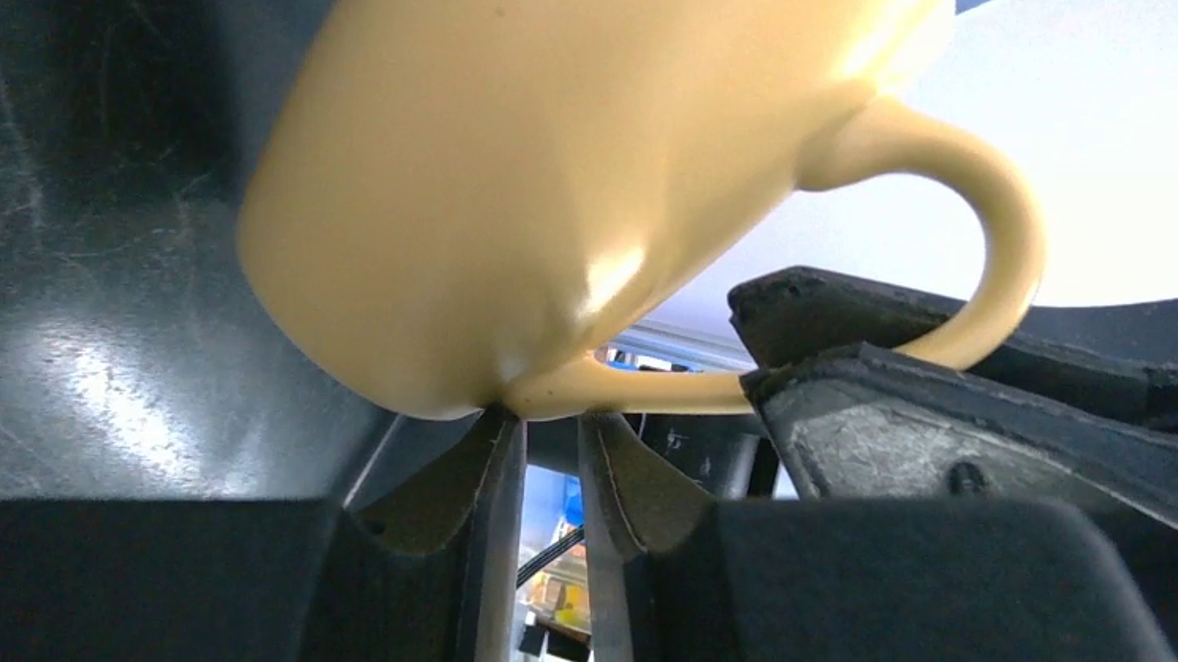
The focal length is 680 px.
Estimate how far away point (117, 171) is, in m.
0.108
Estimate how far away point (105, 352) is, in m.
0.114
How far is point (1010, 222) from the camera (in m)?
0.097
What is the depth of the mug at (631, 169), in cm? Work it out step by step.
Actual size ≈ 11.3 cm
Edges: (258, 169), (1015, 169)
Size in pixels = 1015 - 258 = 757 px
Depth = focal length · actual size / size in pixels = 680 · 11.3 / 757 = 10.2 cm
